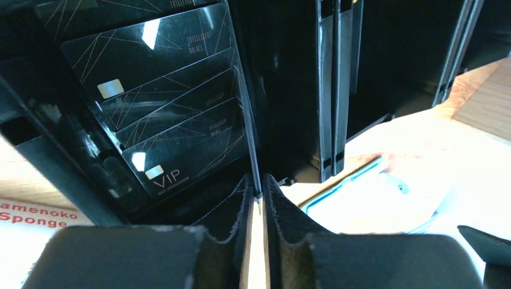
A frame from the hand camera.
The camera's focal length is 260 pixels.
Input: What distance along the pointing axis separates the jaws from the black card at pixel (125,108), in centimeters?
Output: 3 centimeters.
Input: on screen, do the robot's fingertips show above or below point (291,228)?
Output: Above.
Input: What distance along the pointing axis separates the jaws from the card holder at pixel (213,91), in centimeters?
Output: 6 centimeters.
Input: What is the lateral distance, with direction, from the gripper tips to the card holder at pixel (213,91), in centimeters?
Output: Left: 3 centimeters.
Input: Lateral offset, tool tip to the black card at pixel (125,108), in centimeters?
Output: Left: 8 centimeters.
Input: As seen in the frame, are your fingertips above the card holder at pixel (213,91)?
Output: No.
